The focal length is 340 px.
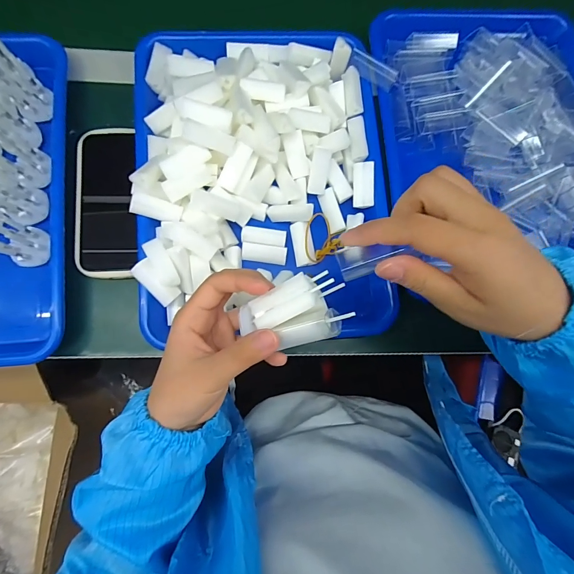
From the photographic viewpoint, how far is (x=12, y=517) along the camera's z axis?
624 millimetres

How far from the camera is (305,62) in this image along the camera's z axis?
0.366 m

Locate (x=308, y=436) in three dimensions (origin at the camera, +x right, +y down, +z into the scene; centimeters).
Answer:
(2.3, 15.6, 35.6)

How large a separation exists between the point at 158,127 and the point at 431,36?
0.313 m

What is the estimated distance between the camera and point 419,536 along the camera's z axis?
21.7cm

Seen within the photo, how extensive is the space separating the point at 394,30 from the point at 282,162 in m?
0.201

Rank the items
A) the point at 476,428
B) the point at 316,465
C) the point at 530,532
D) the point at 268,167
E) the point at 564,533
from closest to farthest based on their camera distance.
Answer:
the point at 530,532 < the point at 564,533 < the point at 316,465 < the point at 268,167 < the point at 476,428

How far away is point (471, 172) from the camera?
1.230 ft

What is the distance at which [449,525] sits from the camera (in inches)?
8.87

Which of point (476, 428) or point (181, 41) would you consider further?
point (476, 428)

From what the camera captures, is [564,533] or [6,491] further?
[6,491]

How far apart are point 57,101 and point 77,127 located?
2.9 cm

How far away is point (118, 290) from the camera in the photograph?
351mm

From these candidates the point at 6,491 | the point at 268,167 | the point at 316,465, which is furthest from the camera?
the point at 6,491

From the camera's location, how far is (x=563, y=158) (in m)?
0.354

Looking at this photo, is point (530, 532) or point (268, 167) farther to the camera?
point (268, 167)

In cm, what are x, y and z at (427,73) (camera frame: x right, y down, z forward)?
(16.2, -24.6, 39.1)

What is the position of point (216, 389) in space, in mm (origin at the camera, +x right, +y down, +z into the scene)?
(-48, 70, 234)

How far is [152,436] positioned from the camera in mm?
236

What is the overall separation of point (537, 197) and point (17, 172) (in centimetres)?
51.9

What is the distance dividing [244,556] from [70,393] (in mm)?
556

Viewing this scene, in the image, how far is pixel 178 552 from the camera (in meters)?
0.260

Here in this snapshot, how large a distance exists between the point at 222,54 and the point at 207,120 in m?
0.123
